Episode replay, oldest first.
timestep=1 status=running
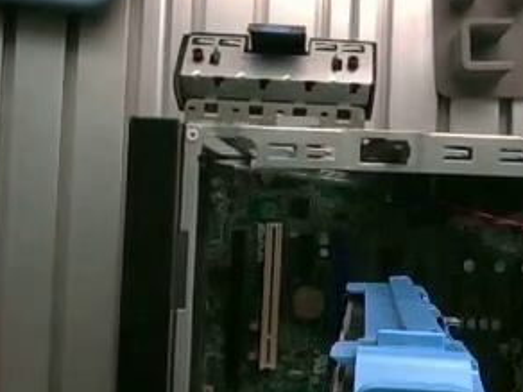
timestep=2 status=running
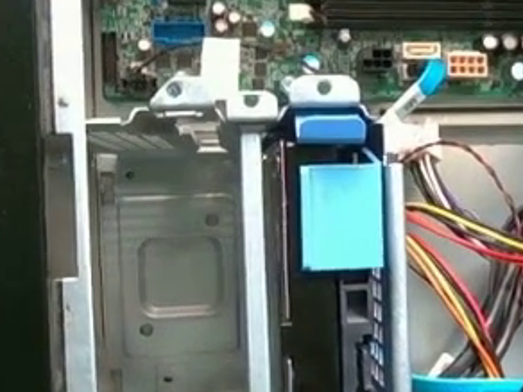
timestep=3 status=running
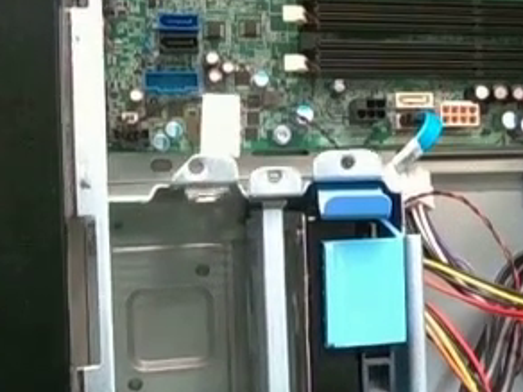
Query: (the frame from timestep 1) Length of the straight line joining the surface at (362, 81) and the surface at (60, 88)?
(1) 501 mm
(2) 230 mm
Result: (2)
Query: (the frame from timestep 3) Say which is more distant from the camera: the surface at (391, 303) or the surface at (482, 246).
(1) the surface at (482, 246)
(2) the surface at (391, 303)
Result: (1)
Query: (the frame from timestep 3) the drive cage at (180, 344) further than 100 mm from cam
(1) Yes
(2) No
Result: (1)
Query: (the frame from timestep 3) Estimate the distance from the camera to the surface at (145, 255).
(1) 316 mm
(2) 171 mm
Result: (1)
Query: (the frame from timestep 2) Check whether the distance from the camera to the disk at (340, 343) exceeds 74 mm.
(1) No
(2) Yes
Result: (2)
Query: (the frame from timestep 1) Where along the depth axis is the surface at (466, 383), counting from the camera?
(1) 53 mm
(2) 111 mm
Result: (2)
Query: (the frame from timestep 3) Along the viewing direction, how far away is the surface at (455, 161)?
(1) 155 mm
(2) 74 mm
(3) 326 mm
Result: (3)
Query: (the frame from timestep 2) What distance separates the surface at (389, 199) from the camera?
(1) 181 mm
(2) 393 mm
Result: (1)
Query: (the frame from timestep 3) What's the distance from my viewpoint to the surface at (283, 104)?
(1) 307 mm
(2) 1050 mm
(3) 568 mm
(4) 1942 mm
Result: (1)
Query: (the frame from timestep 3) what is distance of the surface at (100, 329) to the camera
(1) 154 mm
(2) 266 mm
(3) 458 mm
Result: (1)
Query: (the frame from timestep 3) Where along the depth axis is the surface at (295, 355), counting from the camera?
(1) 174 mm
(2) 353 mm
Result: (1)
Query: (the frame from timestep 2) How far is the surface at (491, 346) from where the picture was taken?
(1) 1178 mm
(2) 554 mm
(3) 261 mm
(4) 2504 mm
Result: (3)
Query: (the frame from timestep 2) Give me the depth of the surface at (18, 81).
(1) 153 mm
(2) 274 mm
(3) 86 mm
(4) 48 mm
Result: (1)
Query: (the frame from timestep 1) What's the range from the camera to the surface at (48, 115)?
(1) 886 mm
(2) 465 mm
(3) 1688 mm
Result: (2)
